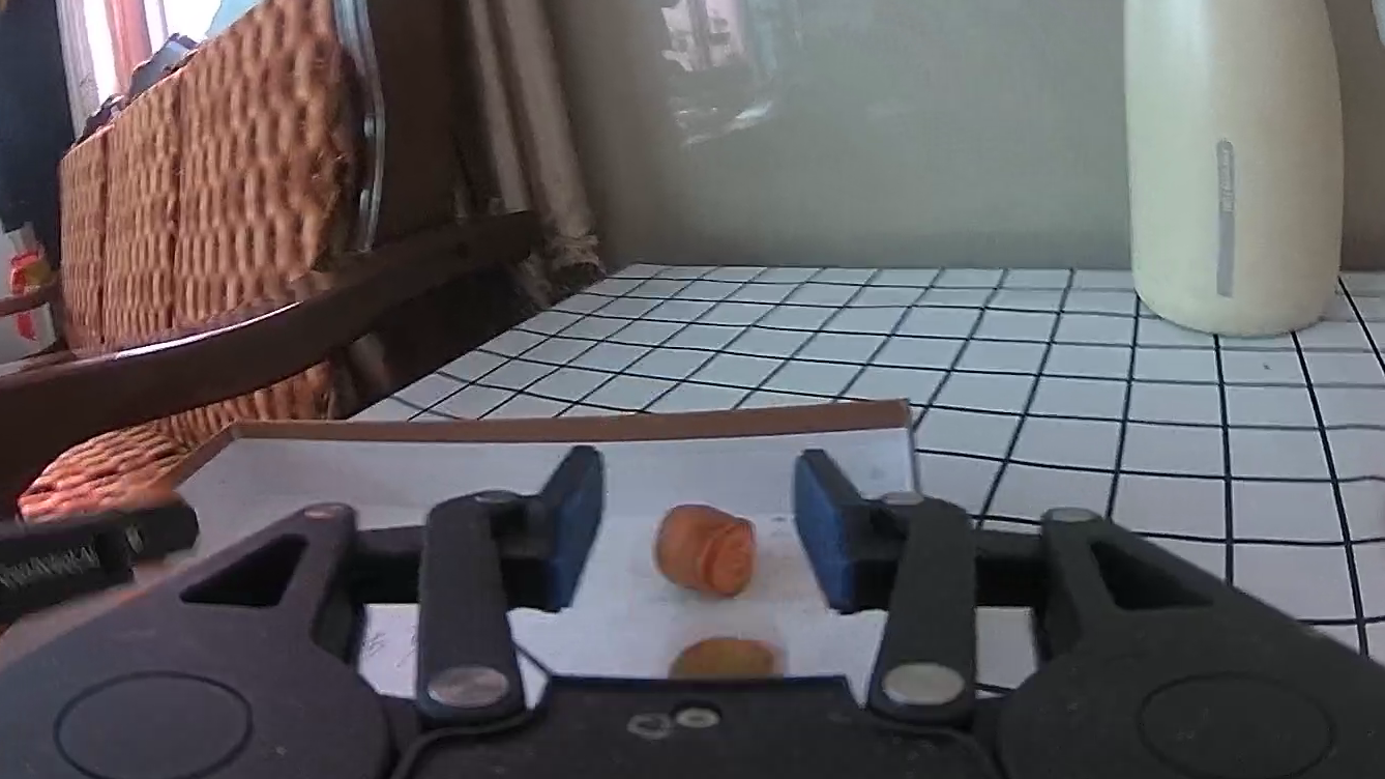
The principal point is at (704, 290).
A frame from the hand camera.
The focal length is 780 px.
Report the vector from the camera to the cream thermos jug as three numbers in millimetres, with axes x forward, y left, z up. (304, -261, 105)
